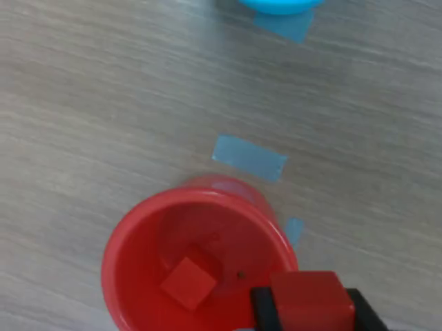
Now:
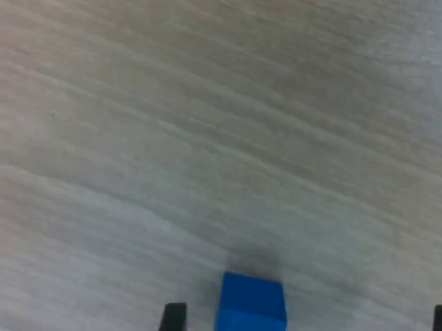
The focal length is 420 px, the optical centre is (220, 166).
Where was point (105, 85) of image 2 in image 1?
[405, 256]
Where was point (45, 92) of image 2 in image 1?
[366, 261]
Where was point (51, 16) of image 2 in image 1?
[375, 219]
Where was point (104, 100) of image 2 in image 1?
[404, 264]
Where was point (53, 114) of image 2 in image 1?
[369, 274]
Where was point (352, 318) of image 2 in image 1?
out of view
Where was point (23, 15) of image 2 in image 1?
[357, 218]
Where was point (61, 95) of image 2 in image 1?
[376, 262]
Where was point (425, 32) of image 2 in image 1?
out of view
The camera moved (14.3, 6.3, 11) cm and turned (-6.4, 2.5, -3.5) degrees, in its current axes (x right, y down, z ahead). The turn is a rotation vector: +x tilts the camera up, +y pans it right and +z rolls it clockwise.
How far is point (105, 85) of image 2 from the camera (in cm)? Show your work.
Match in image 1: (405, 256)
Lens distortion: small
With the camera's turn undone = (405, 256) rotated by (6.4, -2.5, 3.5) degrees = (376, 217)
Parallax in x = 376 - 105 = 271 px
Pixels from centre = 376 - 220 = 156 px
Depth = (focal length * move right - pixels from centre * move ahead) / parallax = (420 * 14.3 - 156 * 11) / 271 = (6006 - 1716) / 271 = 4290 / 271 = 15.8 cm
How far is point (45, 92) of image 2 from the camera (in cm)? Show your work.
Match in image 1: (366, 261)
Lens distortion: small
With the camera's turn undone = (366, 261) rotated by (6.4, -2.5, 3.5) degrees = (339, 220)
Parallax in x = 339 - 45 = 294 px
Pixels from centre = 339 - 220 = 119 px
Depth = (focal length * move right - pixels from centre * move ahead) / parallax = (420 * 14.3 - 119 * 11) / 294 = (6006 - 1309) / 294 = 4697 / 294 = 16.0 cm
